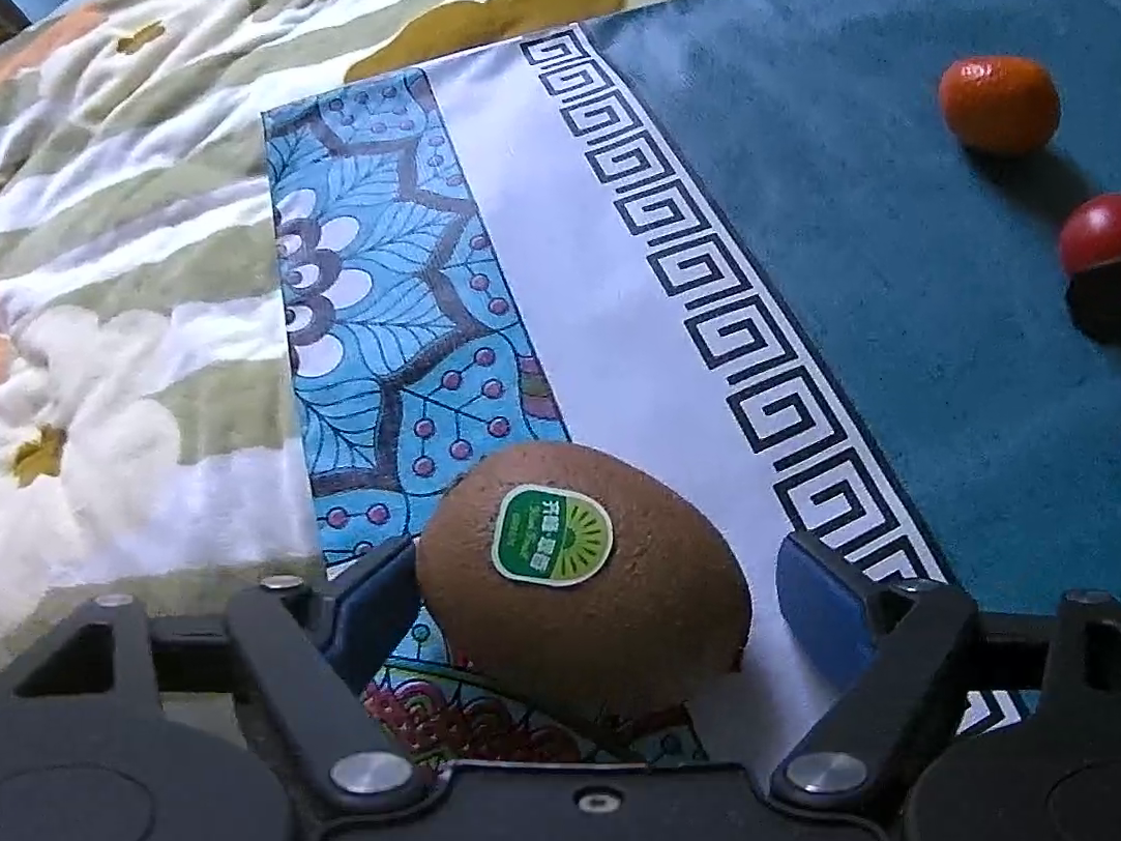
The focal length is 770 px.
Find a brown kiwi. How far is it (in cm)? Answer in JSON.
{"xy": [583, 580], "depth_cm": 12.1}
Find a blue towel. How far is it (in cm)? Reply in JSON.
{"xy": [873, 197], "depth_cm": 21.4}
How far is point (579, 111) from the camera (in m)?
0.250
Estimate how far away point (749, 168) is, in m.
0.226
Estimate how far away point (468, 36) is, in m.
0.611
